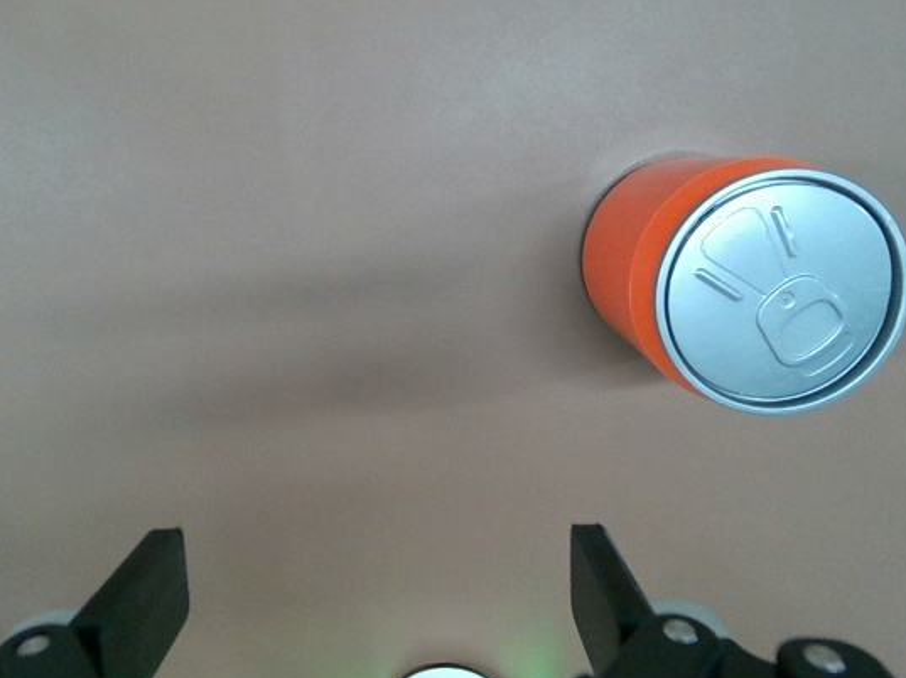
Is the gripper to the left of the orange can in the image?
Yes.
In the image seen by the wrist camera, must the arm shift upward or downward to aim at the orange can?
up
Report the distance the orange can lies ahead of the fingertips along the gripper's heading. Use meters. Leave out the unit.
0.261
